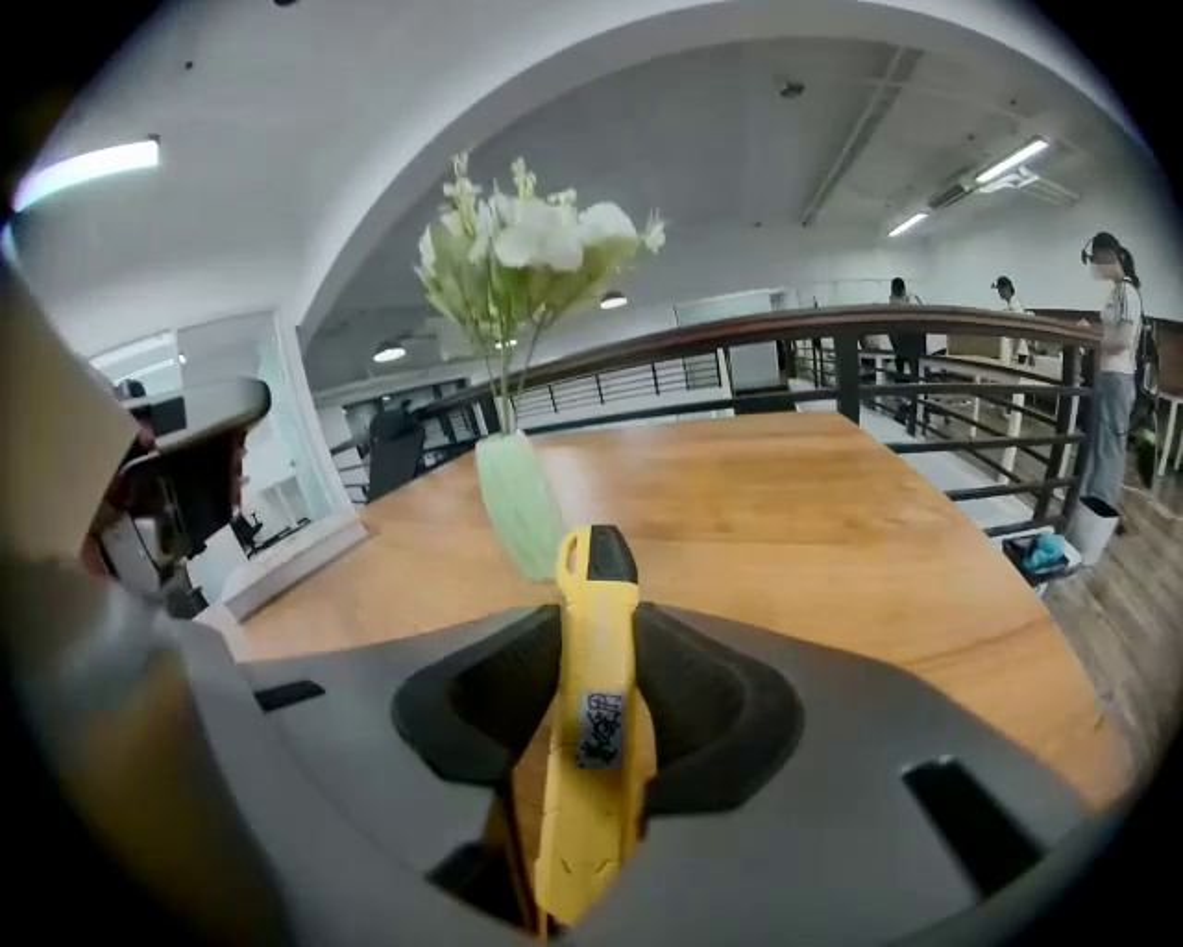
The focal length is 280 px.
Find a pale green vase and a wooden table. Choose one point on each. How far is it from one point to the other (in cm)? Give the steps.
Pale green vase: pixel (518, 504), depth: about 21.3 cm
Wooden table: pixel (814, 518), depth: about 24.9 cm
Difference across the image: about 29.4 cm
Depth difference = 24.9 - 21.3 = 3.6 cm
Total distance = sqrt(difference across the image^2 + depth difference^2) = sqrt(29.4^2 + 3.6^2) = 29.6 cm
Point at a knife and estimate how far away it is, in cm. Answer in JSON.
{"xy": [594, 724], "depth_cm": 8.0}
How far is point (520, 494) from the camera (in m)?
0.211
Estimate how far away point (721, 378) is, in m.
5.031
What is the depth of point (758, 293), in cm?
398.0
